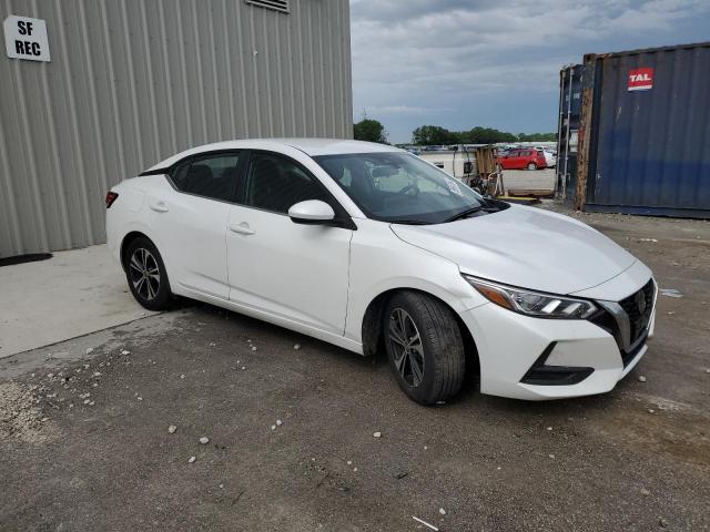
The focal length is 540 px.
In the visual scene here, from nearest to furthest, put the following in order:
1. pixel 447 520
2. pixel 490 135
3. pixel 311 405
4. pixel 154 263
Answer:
pixel 447 520 < pixel 311 405 < pixel 154 263 < pixel 490 135

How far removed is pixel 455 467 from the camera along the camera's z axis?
255 centimetres

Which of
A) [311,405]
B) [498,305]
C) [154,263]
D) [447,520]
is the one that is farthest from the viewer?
[154,263]

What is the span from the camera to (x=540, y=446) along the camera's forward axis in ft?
8.85

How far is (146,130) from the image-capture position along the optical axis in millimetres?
7969

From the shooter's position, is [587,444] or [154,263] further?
[154,263]

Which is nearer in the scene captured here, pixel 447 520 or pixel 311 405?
pixel 447 520

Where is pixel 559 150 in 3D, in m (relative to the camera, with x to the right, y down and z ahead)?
(4.56, -2.58, 11.99)

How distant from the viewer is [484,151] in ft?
45.8

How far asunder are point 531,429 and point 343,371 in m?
1.26

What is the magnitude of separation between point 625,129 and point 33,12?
9.42 m

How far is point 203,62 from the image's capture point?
8.55 metres

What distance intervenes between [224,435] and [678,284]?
486 centimetres

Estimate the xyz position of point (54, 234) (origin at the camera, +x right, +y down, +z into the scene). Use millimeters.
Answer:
(-4003, -422, 7176)

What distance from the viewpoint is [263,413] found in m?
3.08

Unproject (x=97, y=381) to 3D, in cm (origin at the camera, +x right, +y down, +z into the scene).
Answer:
(-169, 76, 352)

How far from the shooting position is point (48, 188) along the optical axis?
706 centimetres

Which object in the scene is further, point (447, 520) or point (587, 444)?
point (587, 444)

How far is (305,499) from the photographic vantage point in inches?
93.2

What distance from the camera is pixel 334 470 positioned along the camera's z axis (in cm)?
256

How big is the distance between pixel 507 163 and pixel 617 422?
31.0m

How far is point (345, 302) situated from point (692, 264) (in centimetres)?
511

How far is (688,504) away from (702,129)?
28.9 feet
